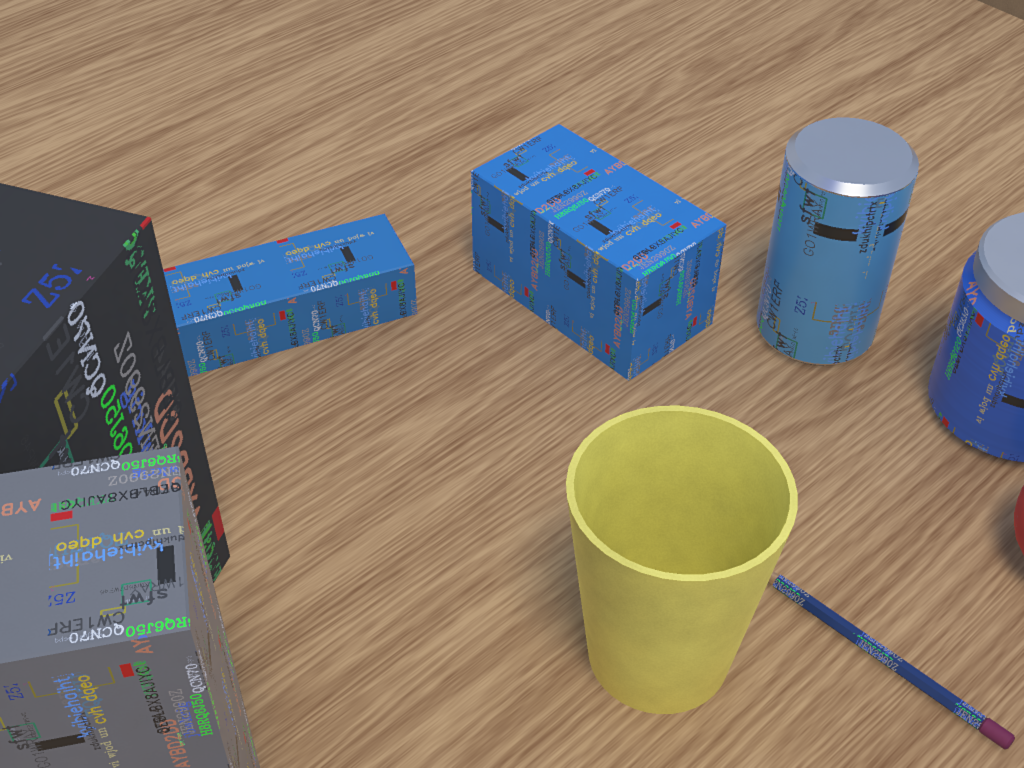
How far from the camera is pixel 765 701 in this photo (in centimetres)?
59.0

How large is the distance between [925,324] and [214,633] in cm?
47.5

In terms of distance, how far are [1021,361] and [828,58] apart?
0.394 m

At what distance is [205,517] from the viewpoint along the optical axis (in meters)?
0.608

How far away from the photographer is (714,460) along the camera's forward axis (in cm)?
56.8

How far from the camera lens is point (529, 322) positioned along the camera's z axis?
765 millimetres

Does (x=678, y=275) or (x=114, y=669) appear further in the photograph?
(x=678, y=275)

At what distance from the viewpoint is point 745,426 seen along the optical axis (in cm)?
55.1

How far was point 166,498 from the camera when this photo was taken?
1.331ft

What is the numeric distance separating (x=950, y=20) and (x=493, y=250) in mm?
454

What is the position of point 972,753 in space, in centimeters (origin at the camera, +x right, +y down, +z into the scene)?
(19.6, 15.7, 57.2)

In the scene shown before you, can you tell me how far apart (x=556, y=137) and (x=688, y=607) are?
1.129ft

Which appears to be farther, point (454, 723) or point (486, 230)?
point (486, 230)

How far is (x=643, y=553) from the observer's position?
23.91 inches

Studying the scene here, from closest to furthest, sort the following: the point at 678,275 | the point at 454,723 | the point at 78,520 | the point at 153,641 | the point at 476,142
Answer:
the point at 153,641 → the point at 78,520 → the point at 454,723 → the point at 678,275 → the point at 476,142

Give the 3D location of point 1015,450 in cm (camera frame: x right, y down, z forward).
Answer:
(25.3, 3.3, 67.8)

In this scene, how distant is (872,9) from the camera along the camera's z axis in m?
1.014
